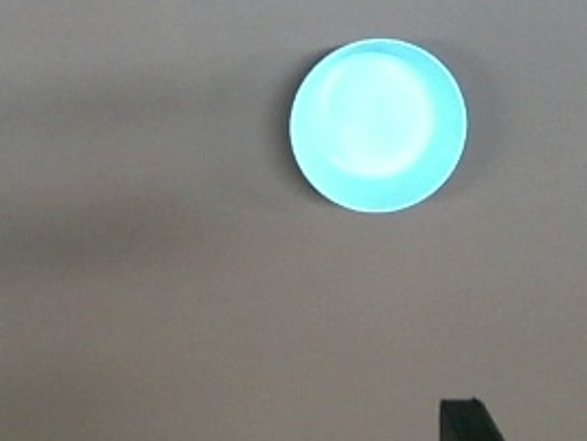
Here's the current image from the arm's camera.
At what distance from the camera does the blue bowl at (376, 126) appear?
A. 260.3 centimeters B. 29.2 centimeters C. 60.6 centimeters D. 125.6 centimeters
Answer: C
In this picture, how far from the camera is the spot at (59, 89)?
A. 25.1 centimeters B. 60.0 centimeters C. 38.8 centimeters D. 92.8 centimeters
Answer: B
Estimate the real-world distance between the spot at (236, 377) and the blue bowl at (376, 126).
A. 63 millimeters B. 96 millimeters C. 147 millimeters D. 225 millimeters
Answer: D
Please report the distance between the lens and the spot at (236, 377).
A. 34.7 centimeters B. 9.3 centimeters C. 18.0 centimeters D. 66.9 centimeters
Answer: D
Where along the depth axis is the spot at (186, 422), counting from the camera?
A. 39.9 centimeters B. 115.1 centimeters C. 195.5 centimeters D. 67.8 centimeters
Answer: D
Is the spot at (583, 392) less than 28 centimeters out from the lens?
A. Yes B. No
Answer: B
